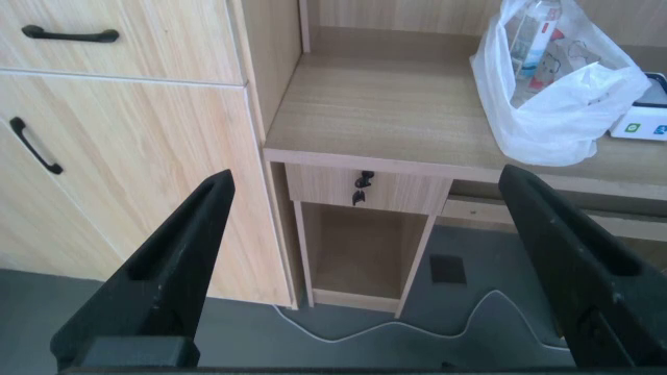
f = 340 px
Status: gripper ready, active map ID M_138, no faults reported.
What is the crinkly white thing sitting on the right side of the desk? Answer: a plastic bag
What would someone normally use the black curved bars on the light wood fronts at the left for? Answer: pulling the cabinet open
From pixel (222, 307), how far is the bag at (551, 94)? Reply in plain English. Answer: My estimate is 871 millimetres.
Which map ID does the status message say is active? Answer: The active map ID is M_138.
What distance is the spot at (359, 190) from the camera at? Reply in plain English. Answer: It's about 540 millimetres away.
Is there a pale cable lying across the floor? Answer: Yes, there is.
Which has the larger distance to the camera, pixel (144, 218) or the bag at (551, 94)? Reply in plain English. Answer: I'd go with pixel (144, 218).
